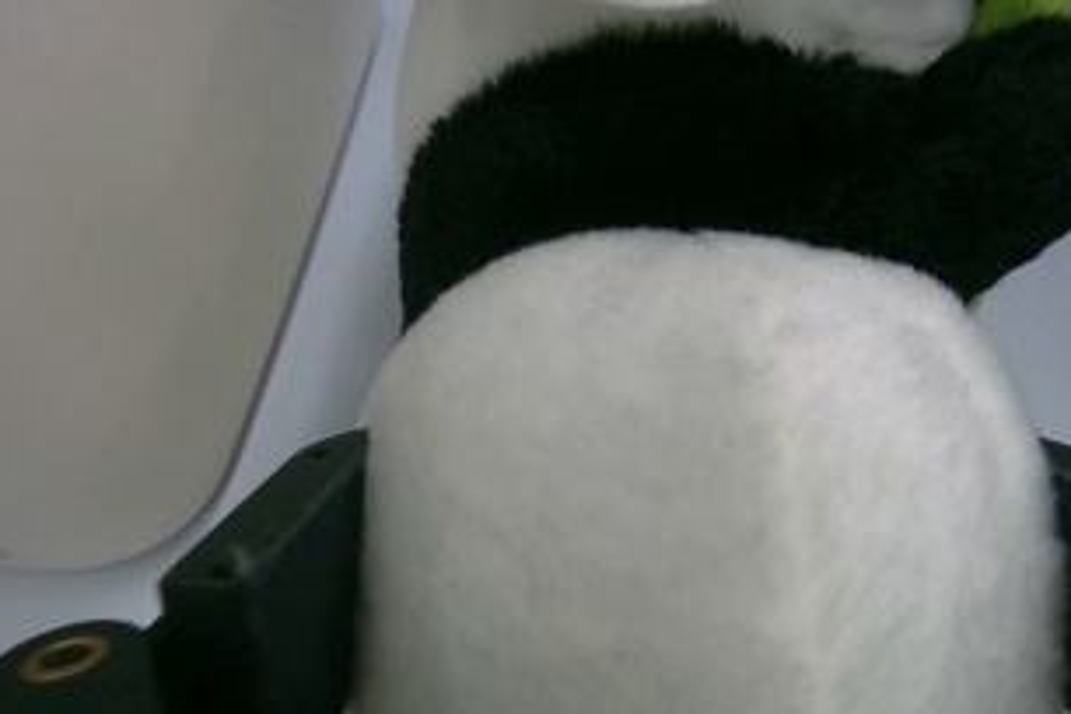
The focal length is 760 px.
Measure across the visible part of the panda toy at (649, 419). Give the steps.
Physical size ≈ 7.5 cm
Endpoints: (377, 390), (1042, 461)
Size in pixels = √((1042 − 377)² + (461 − 390)²) = 669 px
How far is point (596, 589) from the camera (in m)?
0.069
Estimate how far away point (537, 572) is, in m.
0.071
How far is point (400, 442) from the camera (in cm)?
8.2
